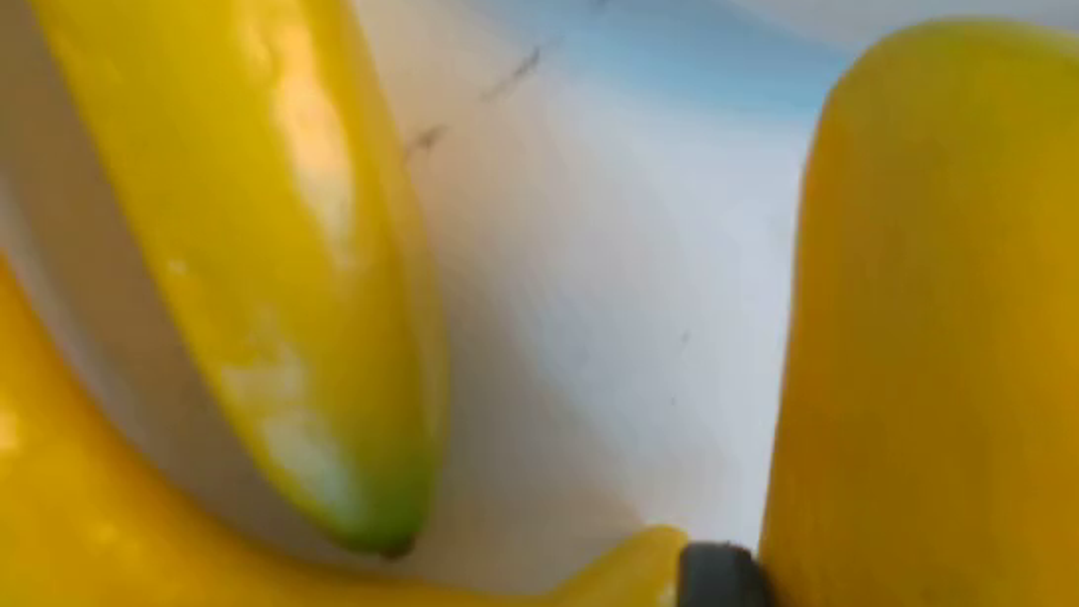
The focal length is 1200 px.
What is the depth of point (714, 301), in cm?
19.1
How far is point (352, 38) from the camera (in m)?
0.152
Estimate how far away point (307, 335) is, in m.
0.154
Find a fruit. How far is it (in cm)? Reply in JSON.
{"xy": [200, 26], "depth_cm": 13.9}
